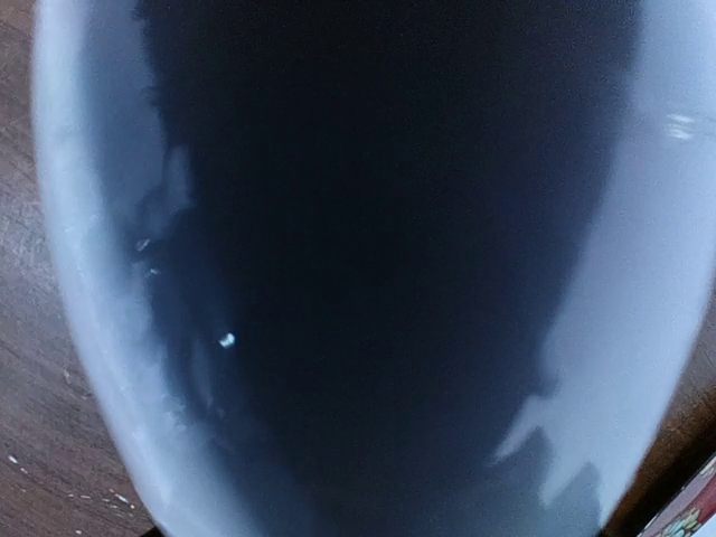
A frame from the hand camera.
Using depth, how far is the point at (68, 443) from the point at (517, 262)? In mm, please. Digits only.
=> 142
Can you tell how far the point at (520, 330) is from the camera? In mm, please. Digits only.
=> 86
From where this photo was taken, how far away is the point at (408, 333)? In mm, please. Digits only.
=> 81
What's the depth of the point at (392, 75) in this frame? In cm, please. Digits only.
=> 6.6
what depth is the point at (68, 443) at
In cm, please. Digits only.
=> 8.7
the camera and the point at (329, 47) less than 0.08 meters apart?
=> yes
